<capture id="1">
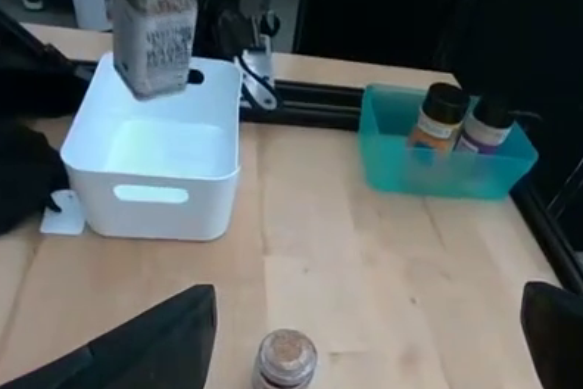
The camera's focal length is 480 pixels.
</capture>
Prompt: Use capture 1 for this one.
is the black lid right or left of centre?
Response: right

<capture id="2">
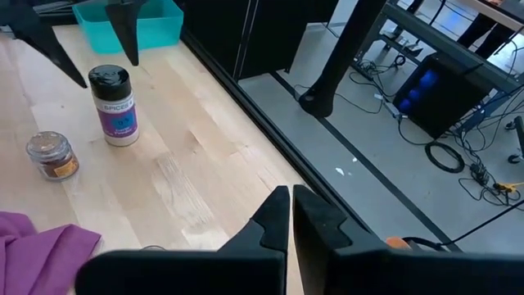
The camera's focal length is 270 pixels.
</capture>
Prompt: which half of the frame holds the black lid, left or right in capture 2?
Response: left

